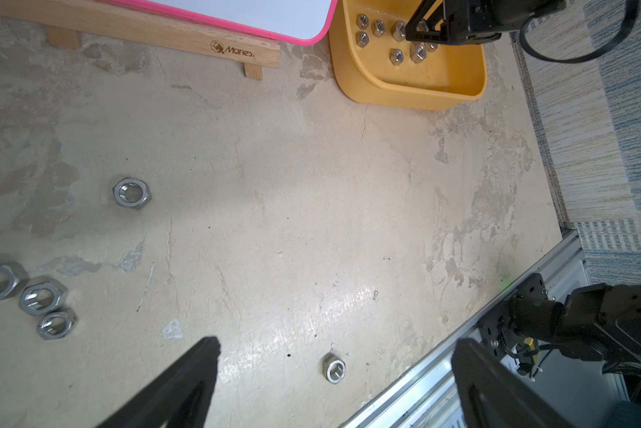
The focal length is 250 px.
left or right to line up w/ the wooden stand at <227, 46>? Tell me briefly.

Left!

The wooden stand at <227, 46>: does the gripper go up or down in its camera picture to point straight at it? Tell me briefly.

In the picture, up.

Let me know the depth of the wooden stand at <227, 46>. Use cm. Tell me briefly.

Somewhere near 21.6cm.

